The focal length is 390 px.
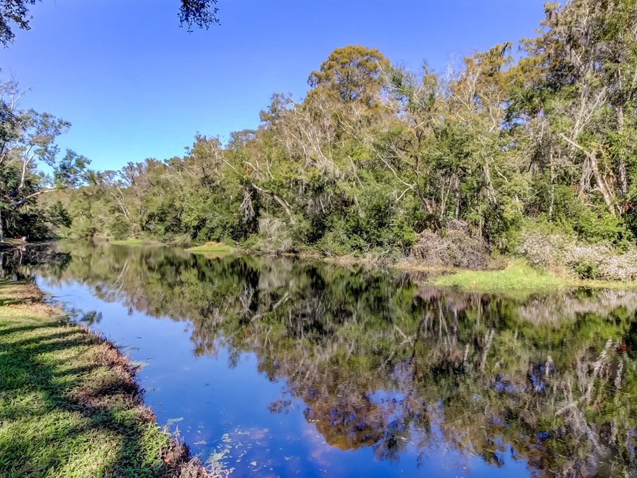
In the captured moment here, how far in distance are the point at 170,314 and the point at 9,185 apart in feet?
109

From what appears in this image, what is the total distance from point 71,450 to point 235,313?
9961mm

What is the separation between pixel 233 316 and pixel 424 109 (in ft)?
60.1

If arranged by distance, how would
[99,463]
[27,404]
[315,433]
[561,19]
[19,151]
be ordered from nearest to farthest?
[99,463] → [27,404] → [315,433] → [561,19] → [19,151]

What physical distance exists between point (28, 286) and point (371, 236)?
21.3 metres

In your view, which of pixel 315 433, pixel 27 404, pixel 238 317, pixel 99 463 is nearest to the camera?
pixel 99 463

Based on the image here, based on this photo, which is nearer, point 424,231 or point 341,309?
point 341,309

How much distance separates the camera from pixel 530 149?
71.9ft

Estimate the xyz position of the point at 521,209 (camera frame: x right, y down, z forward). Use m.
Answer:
(11.28, -1.67, 21.77)

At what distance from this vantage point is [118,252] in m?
41.7

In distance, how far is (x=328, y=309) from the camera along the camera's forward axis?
48.3 ft

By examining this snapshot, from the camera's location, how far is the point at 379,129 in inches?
1145

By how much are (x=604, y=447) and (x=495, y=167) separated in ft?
63.1

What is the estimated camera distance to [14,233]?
42.6m

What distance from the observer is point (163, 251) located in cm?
4470

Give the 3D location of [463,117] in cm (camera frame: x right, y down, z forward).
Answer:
(874, -731, 2343)

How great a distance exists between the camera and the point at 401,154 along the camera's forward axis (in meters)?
28.3

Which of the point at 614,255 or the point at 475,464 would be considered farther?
the point at 614,255

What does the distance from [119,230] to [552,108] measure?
6275 cm

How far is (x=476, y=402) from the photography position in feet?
22.1

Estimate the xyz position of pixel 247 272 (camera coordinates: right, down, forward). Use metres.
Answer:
(-4.54, 2.14, 25.63)

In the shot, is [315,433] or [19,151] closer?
[315,433]

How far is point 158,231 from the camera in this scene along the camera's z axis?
56.3 metres
